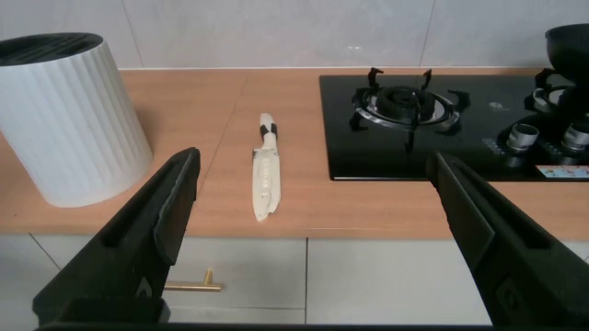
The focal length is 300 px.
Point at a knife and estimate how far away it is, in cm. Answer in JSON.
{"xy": [265, 167], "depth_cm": 43.2}
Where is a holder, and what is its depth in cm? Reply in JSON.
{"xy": [69, 115], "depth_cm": 35.6}
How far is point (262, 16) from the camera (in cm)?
79.1
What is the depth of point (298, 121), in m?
0.549
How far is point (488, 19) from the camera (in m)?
0.734
